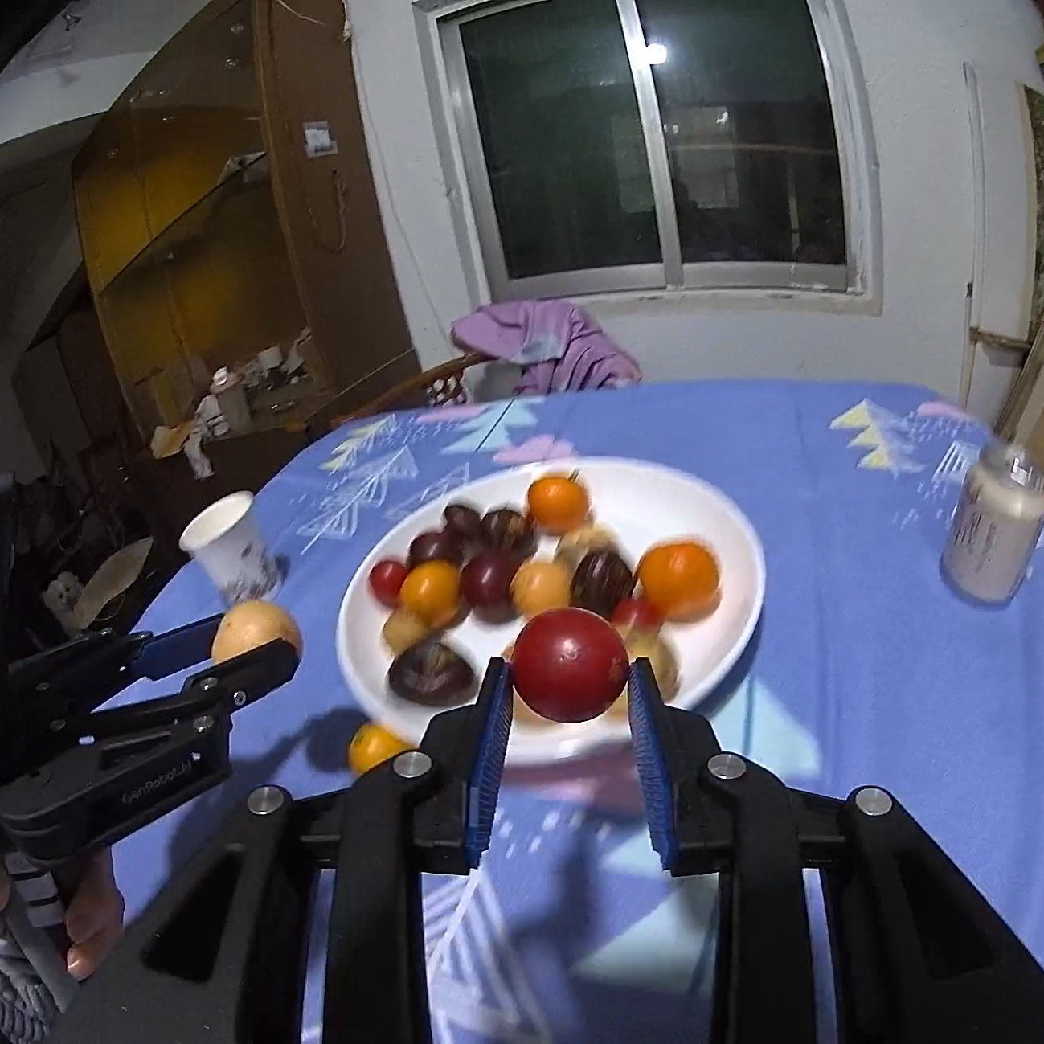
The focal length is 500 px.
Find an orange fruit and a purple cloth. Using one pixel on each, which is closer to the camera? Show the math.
Orange fruit: at (677, 574), depth ≈ 25.4 cm
Purple cloth: at (557, 341), depth ≈ 103.4 cm
Compare the depths: 25.4 < 103.4
Answer: orange fruit
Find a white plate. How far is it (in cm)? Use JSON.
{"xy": [641, 501], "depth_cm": 35.9}
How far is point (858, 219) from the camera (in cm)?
96.5
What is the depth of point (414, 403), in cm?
122.6
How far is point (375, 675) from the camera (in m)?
0.255
